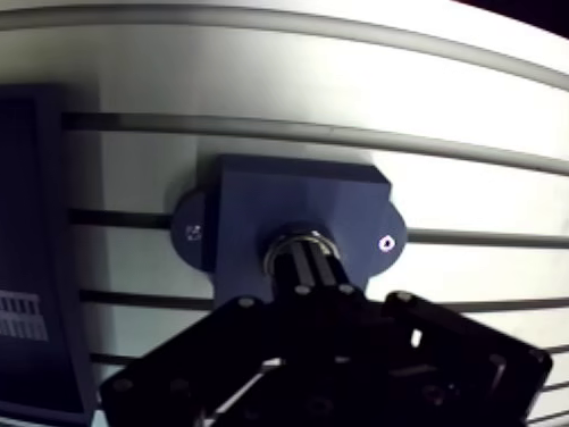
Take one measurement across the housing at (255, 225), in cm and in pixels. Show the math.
Real size ≈ 11.2 cm
Edge pixels: (171, 235), (397, 211)
Size in the image = sqrt((397 - 171)^2 + (235 - 211)^2) = 227 px
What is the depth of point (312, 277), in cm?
14.9
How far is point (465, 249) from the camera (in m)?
0.23
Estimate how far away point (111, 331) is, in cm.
24.8
